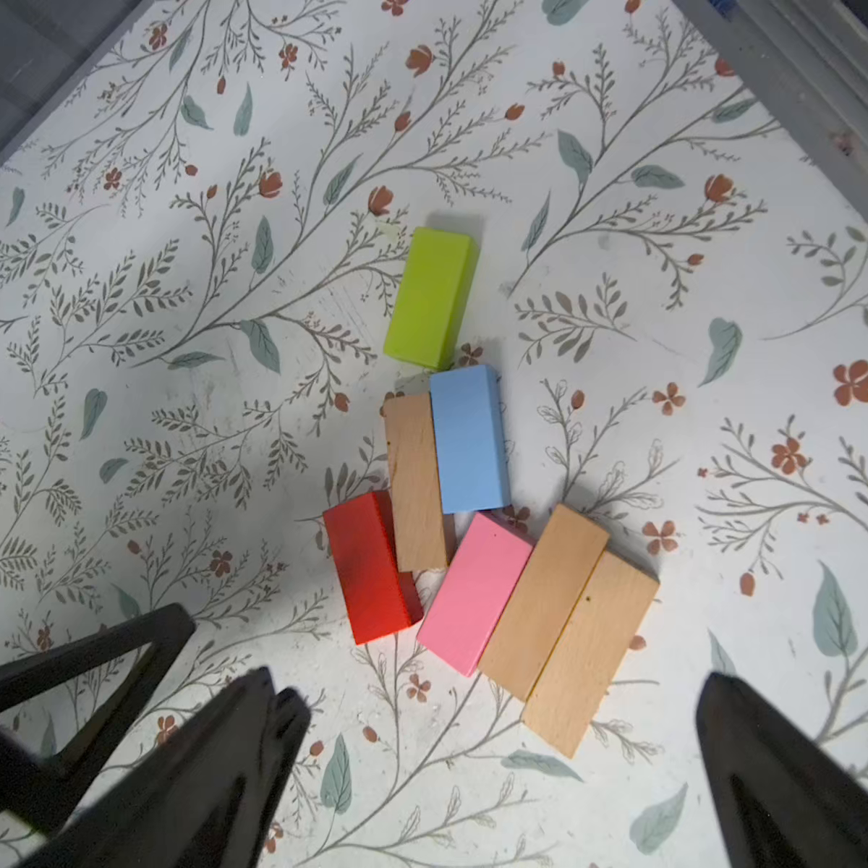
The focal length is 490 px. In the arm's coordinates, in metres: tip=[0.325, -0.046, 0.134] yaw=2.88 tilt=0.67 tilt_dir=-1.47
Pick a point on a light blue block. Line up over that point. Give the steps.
Light blue block: pixel (467, 420)
Going straight down, the gripper lands at: (568, 601)
Gap right in the image ≈ -0.044 m
Gap up in the image ≈ 0.071 m
Image right, in the arm's axes = (cos(yaw), sin(yaw)) = (cos(2.88), sin(2.88)) = (-0.966, 0.259)
Image up, in the arm's axes = (-sin(yaw), cos(yaw)) = (-0.259, -0.966)
Move = gap right × image right + gap up × image up = -0.044 × (-0.966, 0.259) + 0.071 × (-0.259, -0.966) = (0.024, -0.080) m
Target = tip + move = (0.325, -0.046) + (0.024, -0.080) = (0.349, -0.126) m
Distance to move = √(0.024² + (-0.080)²) = 0.084 m
Already lined up (within 0.02 m)? 0.084 ≥ 0.02, so no
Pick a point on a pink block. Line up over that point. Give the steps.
Pink block: pixel (492, 555)
Going straight down, the gripper lands at: (568, 601)
Gap right in the image ≈ -0.032 m
Gap up in the image ≈ 0.016 m
Image right, in the arm's axes = (cos(yaw), sin(yaw)) = (cos(2.88), sin(2.88)) = (-0.966, 0.259)
Image up, in the arm's axes = (-sin(yaw), cos(yaw)) = (-0.259, -0.966)
Move = gap right × image right + gap up × image up = -0.032 × (-0.966, 0.259) + 0.016 × (-0.259, -0.966) = (0.027, -0.024) m
Target = tip + move = (0.325, -0.046) + (0.027, -0.024) = (0.352, -0.070) m
Distance to move = √(0.027² + (-0.024)²) = 0.036 m
Already lined up (within 0.02 m)? 0.036 ≥ 0.02, so no
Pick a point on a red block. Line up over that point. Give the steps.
Red block: pixel (380, 592)
Going straight down, the gripper lands at: (568, 601)
Gap right in the image ≈ -0.085 m
Gap up in the image ≈ -0.001 m
Image right, in the arm's axes = (cos(yaw), sin(yaw)) = (cos(2.88), sin(2.88)) = (-0.966, 0.259)
Image up, in the arm's axes = (-sin(yaw), cos(yaw)) = (-0.259, -0.966)
Move = gap right × image right + gap up × image up = -0.085 × (-0.966, 0.259) + (-0.001) × (-0.259, -0.966) = (0.082, -0.021) m
Target = tip + move = (0.325, -0.046) + (0.082, -0.021) = (0.407, -0.067) m
Distance to move = √(0.082² + (-0.021)²) = 0.085 m
Already lined up (within 0.02 m)? 0.085 ≥ 0.02, so no
